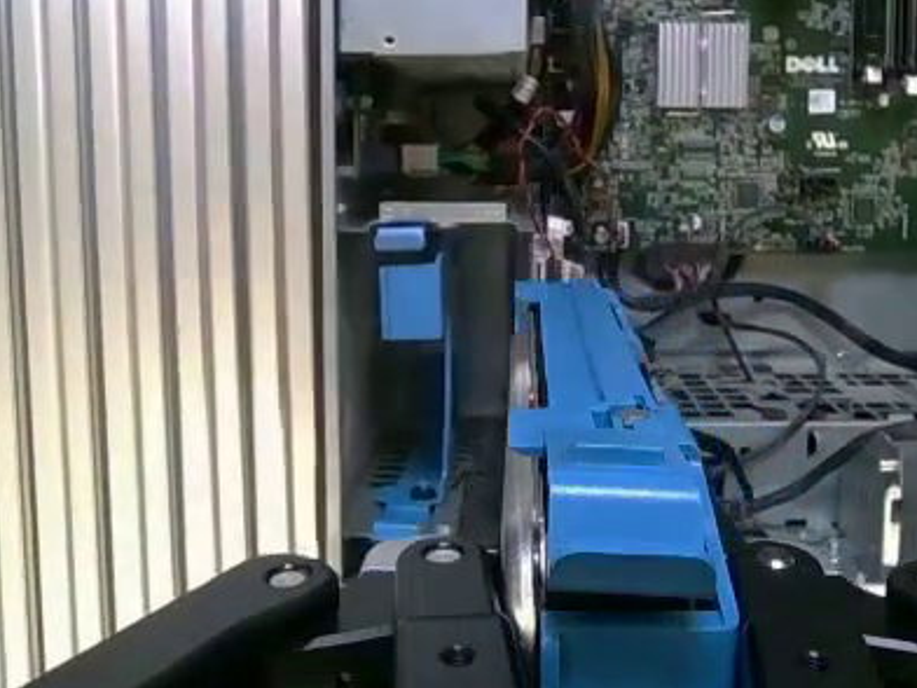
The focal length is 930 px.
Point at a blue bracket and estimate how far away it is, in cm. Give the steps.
Pixel: (642, 607)
Edge pixels: (546, 518), (708, 498)
Apparent size = sqrt((708 - 546)^2 + (518 - 498)^2) = 163 px
Real size: about 1.8 cm
Depth = focal length * real size / apparent size = 930 * 1.8 / 163 = 10.3 cm
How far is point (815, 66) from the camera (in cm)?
45.6
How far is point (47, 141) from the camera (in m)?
0.490
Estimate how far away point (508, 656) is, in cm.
8.6
